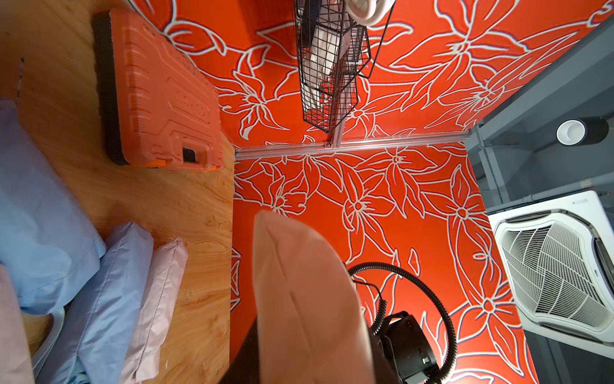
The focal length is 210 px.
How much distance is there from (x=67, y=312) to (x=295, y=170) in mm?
701

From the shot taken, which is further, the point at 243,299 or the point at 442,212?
the point at 442,212

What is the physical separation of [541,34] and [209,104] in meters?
0.767

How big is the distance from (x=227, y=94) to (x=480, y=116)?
2.864 feet

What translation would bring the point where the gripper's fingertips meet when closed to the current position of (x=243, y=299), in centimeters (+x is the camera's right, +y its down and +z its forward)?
(-23.0, 31.5, 64.4)

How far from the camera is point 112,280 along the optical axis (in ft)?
0.767

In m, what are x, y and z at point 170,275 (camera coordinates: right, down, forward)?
(-0.212, 0.126, 0.325)

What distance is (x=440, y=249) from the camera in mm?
765

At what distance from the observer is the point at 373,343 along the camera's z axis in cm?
6.9

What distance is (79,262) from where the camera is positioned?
204 millimetres

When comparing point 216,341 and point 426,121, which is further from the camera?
point 426,121

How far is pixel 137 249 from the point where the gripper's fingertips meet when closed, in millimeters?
268

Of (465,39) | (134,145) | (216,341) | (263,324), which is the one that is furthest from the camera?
(216,341)

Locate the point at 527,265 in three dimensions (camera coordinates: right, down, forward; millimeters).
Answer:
(1738, 597, 1725)

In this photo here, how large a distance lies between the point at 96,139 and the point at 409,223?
0.846m

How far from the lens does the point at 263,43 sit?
18.26 inches

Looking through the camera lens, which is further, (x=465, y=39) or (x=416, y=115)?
(x=416, y=115)

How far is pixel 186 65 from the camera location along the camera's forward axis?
0.393 metres

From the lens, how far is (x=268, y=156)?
0.891 meters

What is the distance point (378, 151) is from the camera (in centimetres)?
88.6

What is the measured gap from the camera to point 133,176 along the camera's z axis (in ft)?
1.069

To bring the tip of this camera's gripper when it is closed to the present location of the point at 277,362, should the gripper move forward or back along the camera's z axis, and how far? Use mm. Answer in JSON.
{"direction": "back", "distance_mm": 33}

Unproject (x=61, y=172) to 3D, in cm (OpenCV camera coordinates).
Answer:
(-26.9, -1.3, 23.2)

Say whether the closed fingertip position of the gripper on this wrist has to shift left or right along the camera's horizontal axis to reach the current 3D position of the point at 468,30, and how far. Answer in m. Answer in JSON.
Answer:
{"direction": "right", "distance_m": 0.343}

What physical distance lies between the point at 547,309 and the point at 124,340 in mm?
2480

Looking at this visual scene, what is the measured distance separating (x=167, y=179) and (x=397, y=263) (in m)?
0.726

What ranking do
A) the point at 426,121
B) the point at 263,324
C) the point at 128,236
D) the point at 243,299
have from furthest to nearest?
the point at 426,121
the point at 243,299
the point at 128,236
the point at 263,324
